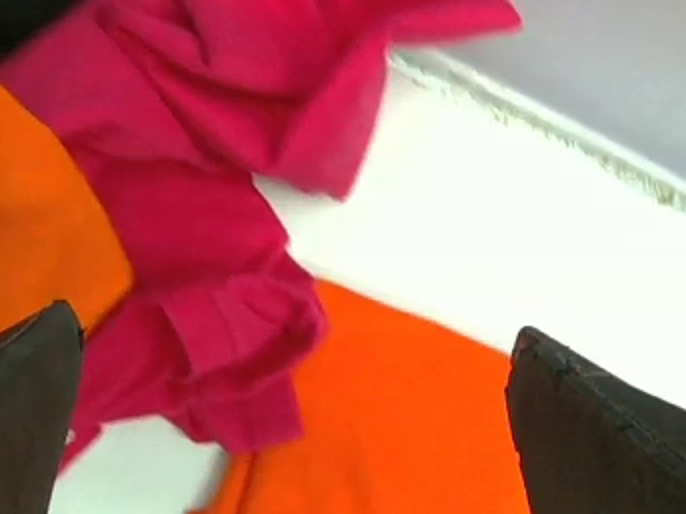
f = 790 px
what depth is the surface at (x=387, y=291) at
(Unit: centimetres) Approx. 38.8 centimeters
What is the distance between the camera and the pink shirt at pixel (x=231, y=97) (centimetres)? Approx. 29.5 centimeters
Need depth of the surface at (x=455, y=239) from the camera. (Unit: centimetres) Approx. 40.3 centimeters
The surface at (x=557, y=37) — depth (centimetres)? Approx. 36.7 centimeters
